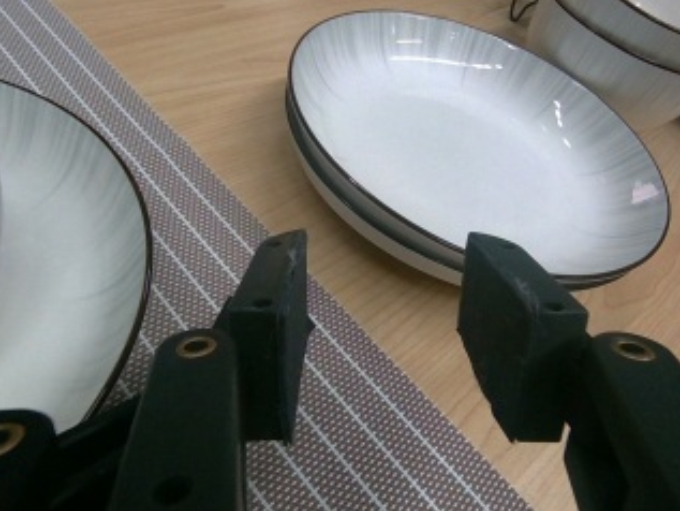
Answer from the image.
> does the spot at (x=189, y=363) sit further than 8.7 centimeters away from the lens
no
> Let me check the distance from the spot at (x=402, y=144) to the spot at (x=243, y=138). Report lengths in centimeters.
7.7 centimeters
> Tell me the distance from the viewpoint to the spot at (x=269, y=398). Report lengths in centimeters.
7.6 centimeters
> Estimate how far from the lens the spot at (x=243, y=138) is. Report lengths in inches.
8.8 inches
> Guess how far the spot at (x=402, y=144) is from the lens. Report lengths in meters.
0.227 meters
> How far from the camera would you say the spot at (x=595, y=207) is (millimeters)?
225 millimeters
